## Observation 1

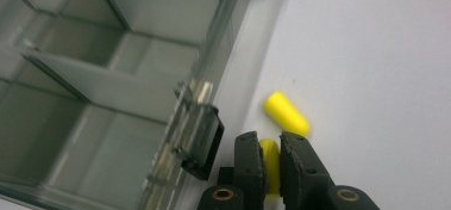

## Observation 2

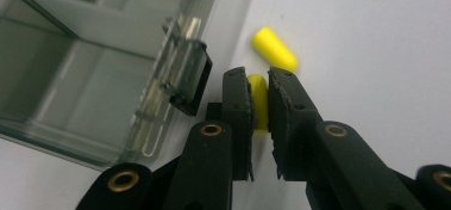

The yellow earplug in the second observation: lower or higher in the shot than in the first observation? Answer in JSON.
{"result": "higher"}

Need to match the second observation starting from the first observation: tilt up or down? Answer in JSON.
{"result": "down"}

